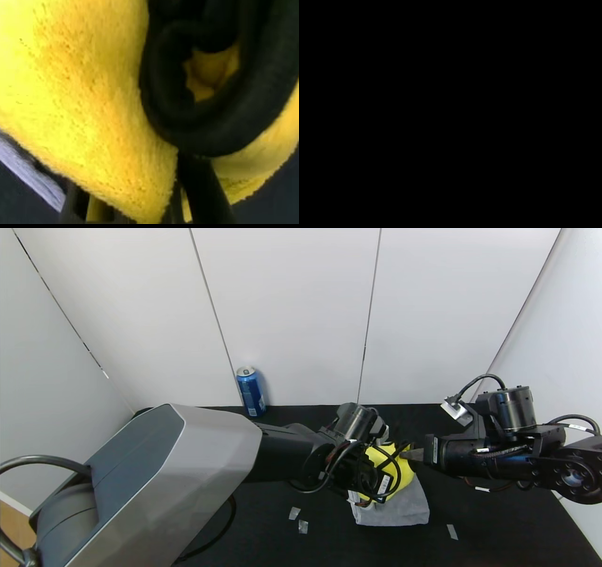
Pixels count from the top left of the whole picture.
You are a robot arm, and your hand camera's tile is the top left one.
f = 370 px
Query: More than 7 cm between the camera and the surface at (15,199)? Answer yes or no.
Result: yes
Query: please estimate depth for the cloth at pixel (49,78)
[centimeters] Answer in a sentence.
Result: The camera is separated from the cloth at pixel (49,78) by 8 cm.
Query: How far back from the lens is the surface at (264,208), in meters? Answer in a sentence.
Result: The distance between the lens and the surface at (264,208) is 0.24 m.
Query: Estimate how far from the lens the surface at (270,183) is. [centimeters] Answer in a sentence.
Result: The surface at (270,183) lies at roughly 24 cm from the camera.
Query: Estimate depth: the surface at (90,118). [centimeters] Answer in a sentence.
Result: Seen from the camera, the surface at (90,118) lies at a depth of 8 cm.
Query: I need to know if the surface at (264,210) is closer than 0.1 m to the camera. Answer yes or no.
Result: no
